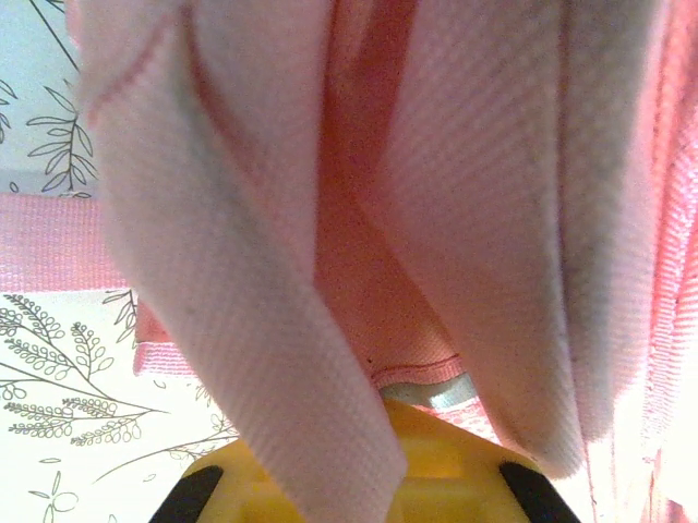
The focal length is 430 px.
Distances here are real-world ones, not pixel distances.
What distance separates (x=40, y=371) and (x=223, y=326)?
88 mm

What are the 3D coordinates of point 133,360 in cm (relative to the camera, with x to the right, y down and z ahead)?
(-7.0, 3.1, 13.4)

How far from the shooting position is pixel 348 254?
0.353 ft

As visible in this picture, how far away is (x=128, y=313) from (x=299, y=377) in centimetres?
8.7

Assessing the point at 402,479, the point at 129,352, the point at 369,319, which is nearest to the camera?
the point at 402,479

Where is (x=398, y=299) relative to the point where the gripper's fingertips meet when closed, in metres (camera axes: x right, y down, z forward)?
(0.010, -0.025, 0.017)

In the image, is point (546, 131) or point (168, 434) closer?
point (546, 131)

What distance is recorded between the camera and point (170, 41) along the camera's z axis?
0.240 feet

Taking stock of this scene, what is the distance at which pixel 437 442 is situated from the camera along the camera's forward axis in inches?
2.78

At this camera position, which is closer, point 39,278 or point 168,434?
point 39,278

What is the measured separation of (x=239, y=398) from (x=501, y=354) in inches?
2.24

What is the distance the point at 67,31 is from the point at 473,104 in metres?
0.110

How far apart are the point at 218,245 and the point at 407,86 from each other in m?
0.050

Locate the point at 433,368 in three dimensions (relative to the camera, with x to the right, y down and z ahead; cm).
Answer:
(2.2, 2.8, 11.3)

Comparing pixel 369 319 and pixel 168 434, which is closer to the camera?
pixel 369 319

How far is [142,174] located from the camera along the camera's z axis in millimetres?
74

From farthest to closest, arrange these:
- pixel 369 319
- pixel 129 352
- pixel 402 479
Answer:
1. pixel 129 352
2. pixel 369 319
3. pixel 402 479

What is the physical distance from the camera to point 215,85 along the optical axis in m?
0.075

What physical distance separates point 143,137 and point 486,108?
0.203ft

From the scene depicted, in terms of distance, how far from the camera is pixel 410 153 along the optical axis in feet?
0.299

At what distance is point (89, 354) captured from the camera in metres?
0.129

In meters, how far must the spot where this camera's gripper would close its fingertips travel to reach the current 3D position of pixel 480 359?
0.031

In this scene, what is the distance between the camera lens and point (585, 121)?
0.075 m

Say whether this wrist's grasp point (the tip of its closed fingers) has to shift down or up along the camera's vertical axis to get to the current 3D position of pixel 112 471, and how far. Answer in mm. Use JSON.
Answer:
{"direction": "down", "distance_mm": 34}

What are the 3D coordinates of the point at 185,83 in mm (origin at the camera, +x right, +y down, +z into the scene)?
(-29, -31, 73)

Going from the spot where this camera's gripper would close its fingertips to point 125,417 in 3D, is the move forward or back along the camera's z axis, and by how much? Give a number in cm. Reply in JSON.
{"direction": "forward", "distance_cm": 4.3}

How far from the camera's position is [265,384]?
2.82 inches
